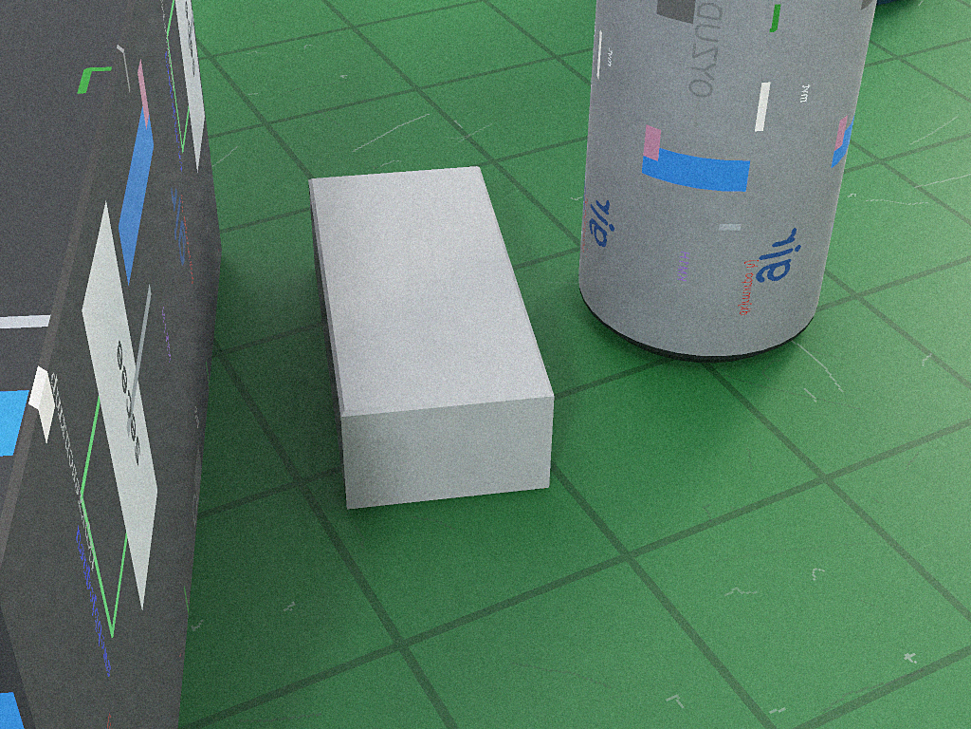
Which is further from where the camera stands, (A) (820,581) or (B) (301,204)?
(B) (301,204)

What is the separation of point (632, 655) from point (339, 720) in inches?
1.97

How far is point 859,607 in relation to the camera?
0.810 ft

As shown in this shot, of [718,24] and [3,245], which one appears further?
[718,24]

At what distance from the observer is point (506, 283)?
0.281 metres

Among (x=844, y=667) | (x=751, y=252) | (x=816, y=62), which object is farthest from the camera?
(x=751, y=252)

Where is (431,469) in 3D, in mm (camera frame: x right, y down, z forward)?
(-10, 19, 261)

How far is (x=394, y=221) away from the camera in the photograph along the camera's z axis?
29.9 cm

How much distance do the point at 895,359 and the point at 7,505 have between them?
219mm

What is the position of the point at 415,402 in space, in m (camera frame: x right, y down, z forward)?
(-0.012, 0.007, 0.252)

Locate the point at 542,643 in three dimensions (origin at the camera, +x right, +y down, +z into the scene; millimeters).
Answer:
(10, 47, 240)

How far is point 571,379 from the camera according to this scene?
29.6 centimetres

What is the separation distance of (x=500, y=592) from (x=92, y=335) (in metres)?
0.103

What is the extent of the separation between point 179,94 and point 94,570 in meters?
0.127

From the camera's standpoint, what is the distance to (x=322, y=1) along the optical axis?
444 millimetres

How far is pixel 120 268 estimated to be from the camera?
0.192 m

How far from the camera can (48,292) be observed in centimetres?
15.4

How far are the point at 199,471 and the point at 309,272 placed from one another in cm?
7.2

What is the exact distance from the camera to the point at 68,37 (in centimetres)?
20.4

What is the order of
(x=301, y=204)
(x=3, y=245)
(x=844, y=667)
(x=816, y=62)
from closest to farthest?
(x=3, y=245)
(x=844, y=667)
(x=816, y=62)
(x=301, y=204)

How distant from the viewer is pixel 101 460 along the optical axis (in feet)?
0.564

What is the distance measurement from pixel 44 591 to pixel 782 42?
0.168m
